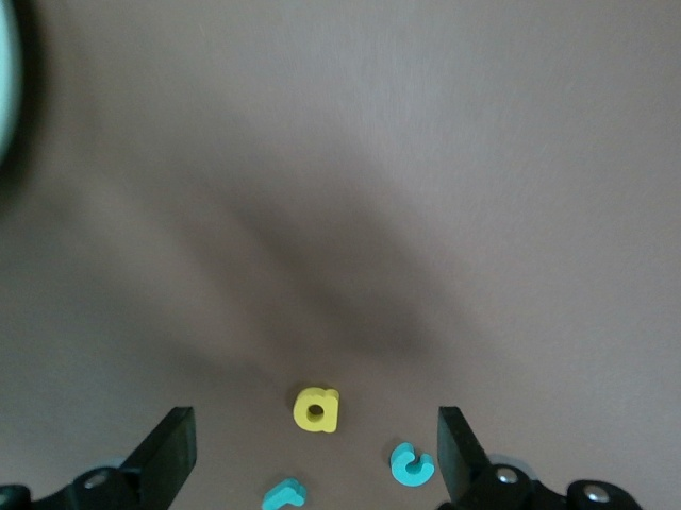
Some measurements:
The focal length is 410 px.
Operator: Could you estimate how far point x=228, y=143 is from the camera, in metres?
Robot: 0.204 m
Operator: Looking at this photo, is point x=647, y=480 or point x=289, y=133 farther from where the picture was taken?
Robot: point x=647, y=480
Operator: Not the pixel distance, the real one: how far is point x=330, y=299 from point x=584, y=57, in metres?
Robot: 0.169 m
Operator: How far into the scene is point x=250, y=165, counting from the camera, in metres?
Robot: 0.206 m
